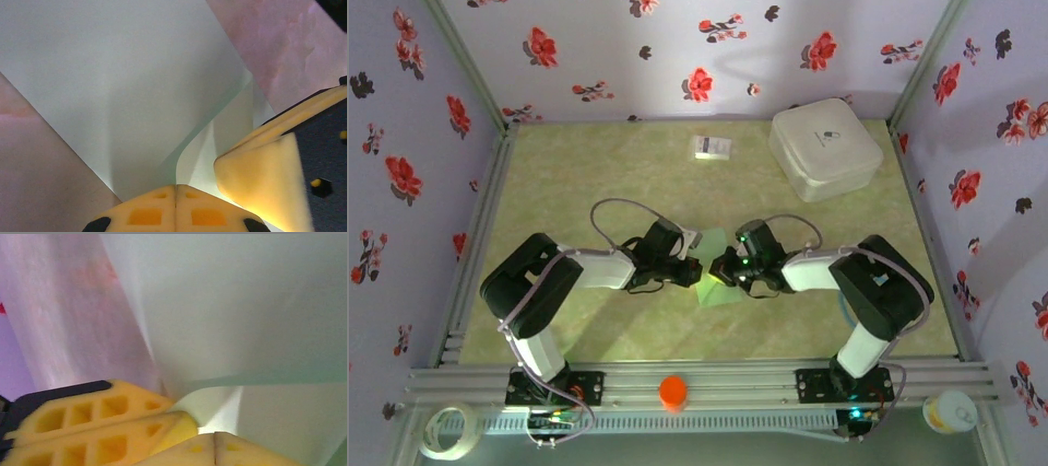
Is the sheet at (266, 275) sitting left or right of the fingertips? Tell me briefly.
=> Right.
